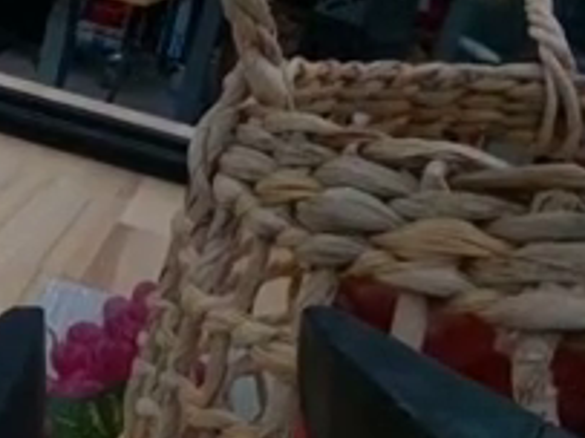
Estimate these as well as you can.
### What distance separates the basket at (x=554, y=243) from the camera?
About 18 cm.

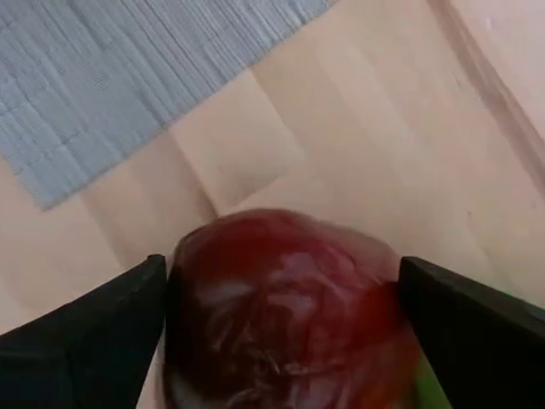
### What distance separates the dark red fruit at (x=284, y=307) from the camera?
About 9 cm.

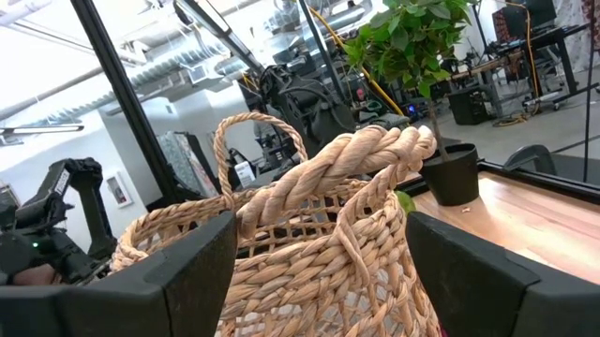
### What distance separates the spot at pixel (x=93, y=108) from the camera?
About 446 cm.

